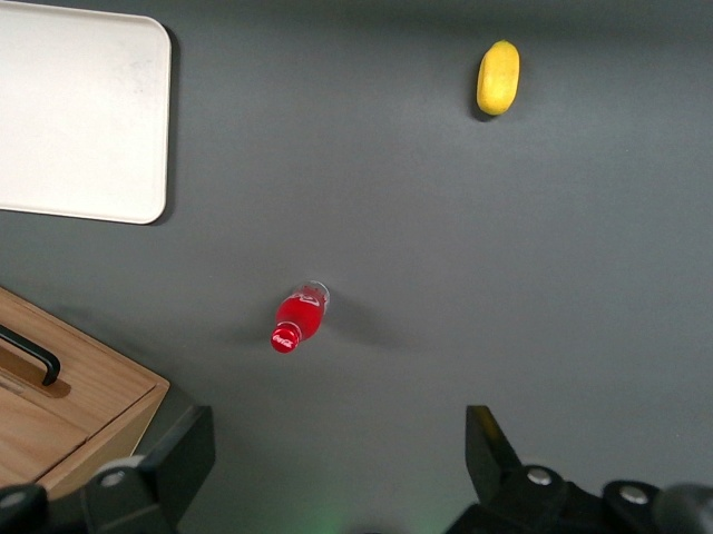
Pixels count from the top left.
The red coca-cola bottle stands 19.5 cm high.
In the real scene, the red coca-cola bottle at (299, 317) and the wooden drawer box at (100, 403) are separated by 28.3 cm, point to point.
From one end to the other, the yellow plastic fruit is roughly 8.2 cm.
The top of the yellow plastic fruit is 7.1 cm above the table.
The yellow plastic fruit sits 49.0 cm from the camera.
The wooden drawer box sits 51.7 cm from the camera.
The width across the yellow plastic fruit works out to 4.4 cm.
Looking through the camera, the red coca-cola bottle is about 45.2 cm away.
